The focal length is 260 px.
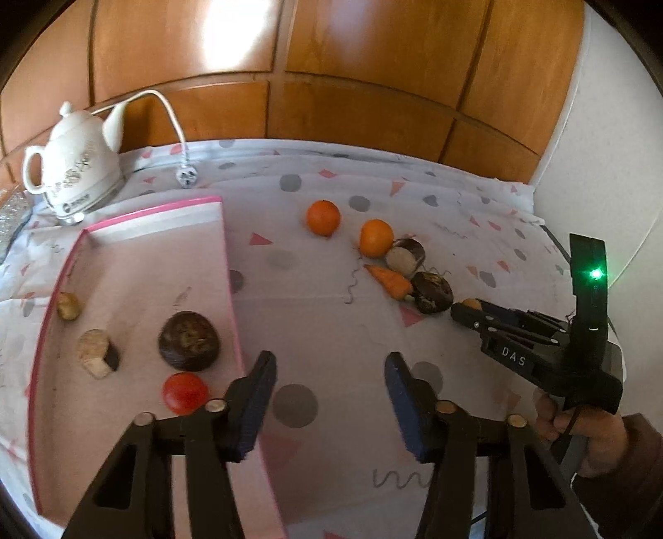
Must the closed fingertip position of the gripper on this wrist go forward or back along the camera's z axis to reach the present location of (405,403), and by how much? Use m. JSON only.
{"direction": "back", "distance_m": 0.046}

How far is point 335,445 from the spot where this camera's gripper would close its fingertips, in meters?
0.064

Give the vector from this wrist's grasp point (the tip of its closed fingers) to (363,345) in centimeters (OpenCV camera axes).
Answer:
(2.7, 0.9, 6.4)

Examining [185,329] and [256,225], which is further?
[256,225]

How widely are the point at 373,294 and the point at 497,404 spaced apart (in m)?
0.155

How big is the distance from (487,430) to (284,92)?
19.67 inches

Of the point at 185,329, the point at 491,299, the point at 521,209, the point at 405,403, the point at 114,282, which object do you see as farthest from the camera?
the point at 521,209

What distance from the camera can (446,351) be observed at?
20.3cm

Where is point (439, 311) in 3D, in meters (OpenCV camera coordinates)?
(0.104, 0.021, 0.222)

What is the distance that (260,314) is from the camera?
194mm

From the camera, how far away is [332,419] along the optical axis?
0.493 ft

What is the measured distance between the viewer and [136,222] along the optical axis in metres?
0.215

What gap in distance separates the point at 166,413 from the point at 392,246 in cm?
24.7

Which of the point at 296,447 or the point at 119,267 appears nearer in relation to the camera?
the point at 296,447

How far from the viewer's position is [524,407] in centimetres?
16.8

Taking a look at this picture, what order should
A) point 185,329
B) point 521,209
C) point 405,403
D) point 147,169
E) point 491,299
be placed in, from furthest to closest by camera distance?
point 521,209 > point 147,169 > point 491,299 > point 185,329 > point 405,403

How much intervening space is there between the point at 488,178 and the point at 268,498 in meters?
0.700

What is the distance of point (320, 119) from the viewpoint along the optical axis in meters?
0.396

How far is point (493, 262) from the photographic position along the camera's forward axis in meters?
0.317

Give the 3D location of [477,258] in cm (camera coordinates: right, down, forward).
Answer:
(20.8, -4.3, 31.3)

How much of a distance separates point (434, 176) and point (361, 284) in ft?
1.192

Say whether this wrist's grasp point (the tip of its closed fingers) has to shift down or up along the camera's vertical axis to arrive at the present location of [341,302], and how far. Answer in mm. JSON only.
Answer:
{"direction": "up", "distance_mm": 23}

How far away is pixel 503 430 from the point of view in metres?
0.062

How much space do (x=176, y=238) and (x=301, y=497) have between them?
0.254 meters

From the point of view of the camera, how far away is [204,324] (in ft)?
0.501

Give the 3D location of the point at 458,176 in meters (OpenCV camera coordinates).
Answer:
(0.295, -0.257, 0.489)

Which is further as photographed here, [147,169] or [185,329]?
[147,169]
